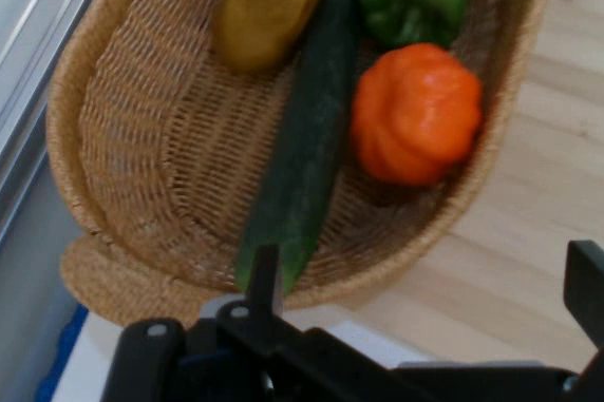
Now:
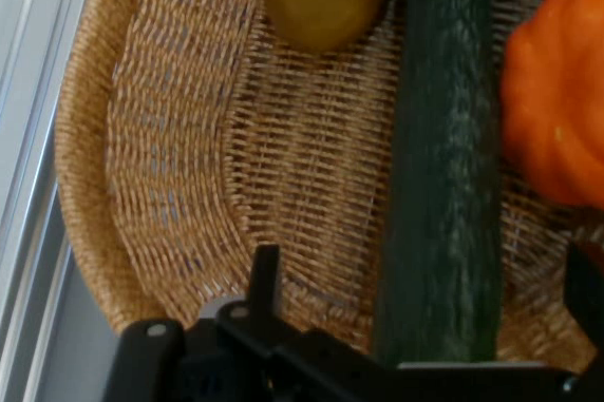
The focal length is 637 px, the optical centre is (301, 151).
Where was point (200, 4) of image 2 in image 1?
[165, 31]
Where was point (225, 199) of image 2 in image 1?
[158, 165]
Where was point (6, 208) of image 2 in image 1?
out of view
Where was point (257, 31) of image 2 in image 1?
[203, 56]
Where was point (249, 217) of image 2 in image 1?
[174, 178]
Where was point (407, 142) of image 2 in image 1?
[288, 122]
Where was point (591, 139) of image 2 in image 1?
[394, 131]
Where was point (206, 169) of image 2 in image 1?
[148, 142]
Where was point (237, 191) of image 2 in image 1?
[168, 160]
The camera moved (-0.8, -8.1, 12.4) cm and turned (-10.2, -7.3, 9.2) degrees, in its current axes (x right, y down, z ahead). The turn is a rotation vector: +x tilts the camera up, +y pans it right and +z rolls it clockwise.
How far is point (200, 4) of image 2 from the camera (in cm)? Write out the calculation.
In image 1: (165, 31)
Lens distortion: small
With the camera's turn undone = (165, 31) rotated by (10.2, 7.3, -9.2) degrees = (216, -70)
Disparity in y = -70 − 4 = -74 px
Pixels from centre = -70 − 151 = -221 px
Depth = (focal length × move down − pixels from centre × move ahead) / disparity = (637 × (-8.1) − (-221) × 12.4) / (-74) = (-5159.7 − (-2740.4)) / (-74) = -2419.3 / (-74) = 32.7 cm
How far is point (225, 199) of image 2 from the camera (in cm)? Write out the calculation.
In image 1: (158, 165)
Lens distortion: small
With the camera's turn undone = (158, 165) rotated by (10.2, 7.3, -9.2) degrees = (235, 68)
Disparity in y = 68 − 199 = -131 px
Pixels from centre = 68 − 151 = -83 px
Depth = (focal length × move down − pixels from centre × move ahead) / disparity = (637 × (-8.1) − (-83) × 12.4) / (-131) = (-5159.7 − (-1029.2)) / (-131) = -4130.5 / (-131) = 31.5 cm
